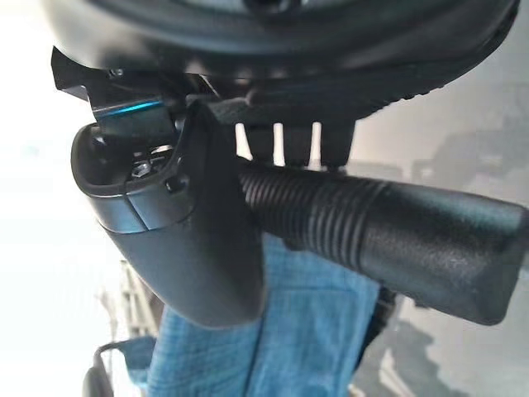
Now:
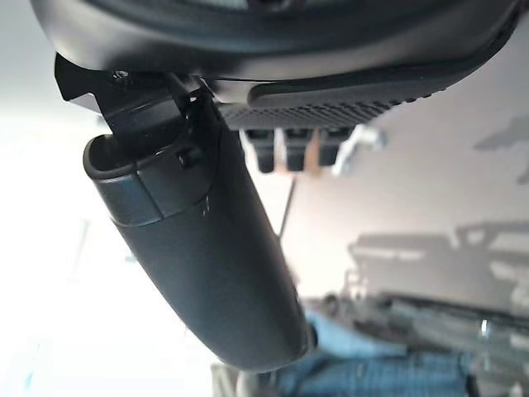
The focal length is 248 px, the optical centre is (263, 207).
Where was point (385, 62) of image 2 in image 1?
on the gripper
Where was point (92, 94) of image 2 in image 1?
on the gripper
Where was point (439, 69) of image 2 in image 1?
on the gripper
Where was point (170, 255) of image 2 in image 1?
on the gripper
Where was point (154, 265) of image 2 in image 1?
on the gripper
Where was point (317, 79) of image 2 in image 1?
on the gripper
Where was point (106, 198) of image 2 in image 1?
on the gripper
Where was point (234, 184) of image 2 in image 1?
on the gripper
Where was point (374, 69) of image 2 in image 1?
on the gripper
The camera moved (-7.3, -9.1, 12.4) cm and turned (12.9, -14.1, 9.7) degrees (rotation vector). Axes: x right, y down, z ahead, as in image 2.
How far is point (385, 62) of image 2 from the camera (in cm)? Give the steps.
In image 1: it moves with the camera, so can't triangulate
Estimated depth ≈ 6.1 cm
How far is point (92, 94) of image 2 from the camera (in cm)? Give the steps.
In image 1: it moves with the camera, so can't triangulate
Estimated depth ≈ 5.5 cm
